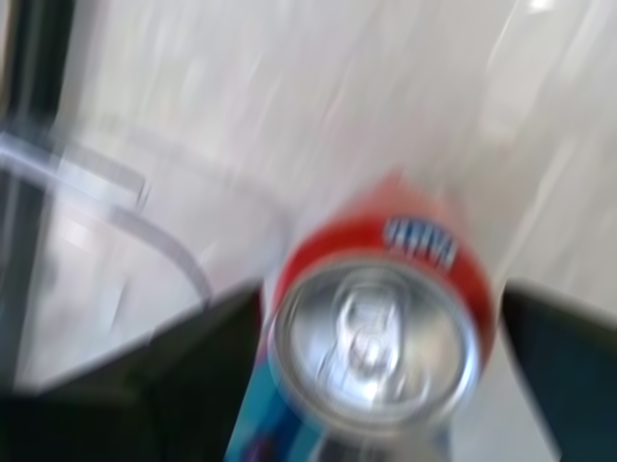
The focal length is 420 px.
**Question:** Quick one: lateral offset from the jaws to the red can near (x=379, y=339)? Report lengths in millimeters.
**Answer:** 3 mm left

